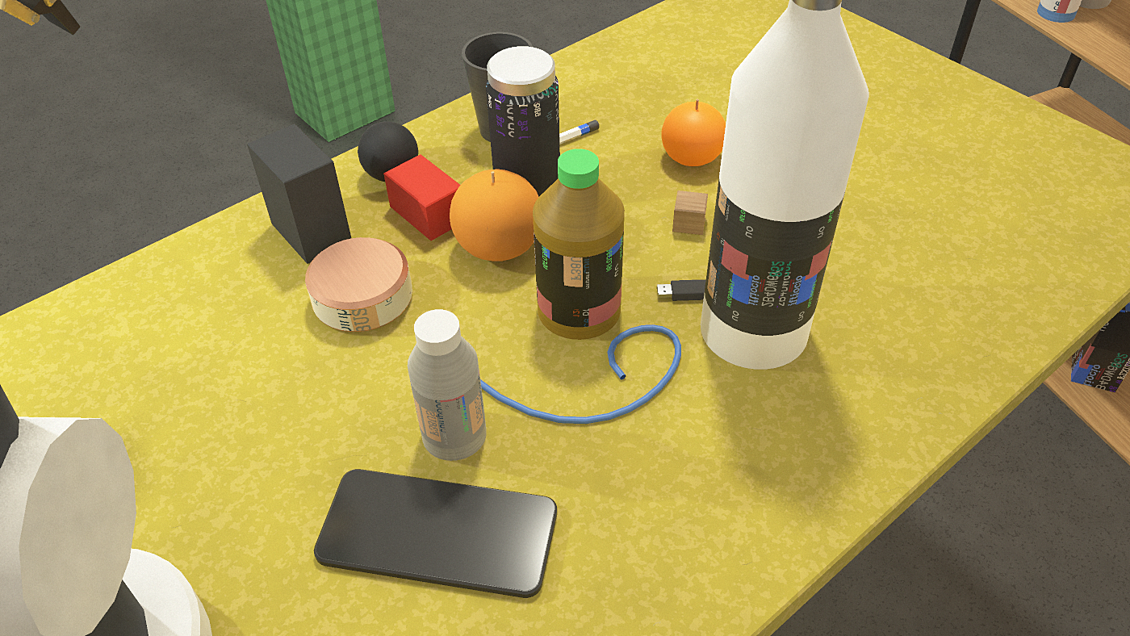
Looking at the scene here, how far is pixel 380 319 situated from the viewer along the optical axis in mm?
800

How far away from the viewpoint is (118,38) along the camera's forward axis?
2526mm

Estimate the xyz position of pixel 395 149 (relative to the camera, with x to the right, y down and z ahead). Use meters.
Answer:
(-0.156, -0.155, 0.901)

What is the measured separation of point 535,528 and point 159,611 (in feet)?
0.796

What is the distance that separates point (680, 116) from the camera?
3.003 feet

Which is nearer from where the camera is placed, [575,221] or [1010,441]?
[575,221]

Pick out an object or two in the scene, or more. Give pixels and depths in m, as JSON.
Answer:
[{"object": "jar", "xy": [524, 115], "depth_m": 0.822}, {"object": "ball", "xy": [386, 148], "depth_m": 0.899}]

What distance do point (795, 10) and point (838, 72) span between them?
0.046 metres

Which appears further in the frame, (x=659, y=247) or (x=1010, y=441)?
(x=1010, y=441)

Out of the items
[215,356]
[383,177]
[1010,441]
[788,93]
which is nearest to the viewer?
[788,93]

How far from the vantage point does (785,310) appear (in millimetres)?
726

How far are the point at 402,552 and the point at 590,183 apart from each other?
29.0 centimetres

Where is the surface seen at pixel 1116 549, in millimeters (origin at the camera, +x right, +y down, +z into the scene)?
(837, 351, 1483)

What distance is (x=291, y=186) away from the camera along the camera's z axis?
2.635 ft

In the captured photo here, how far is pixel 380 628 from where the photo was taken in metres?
0.631

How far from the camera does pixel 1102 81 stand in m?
2.328

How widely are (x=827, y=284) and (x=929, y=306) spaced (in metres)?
0.084

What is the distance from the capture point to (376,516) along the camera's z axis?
67.8 cm
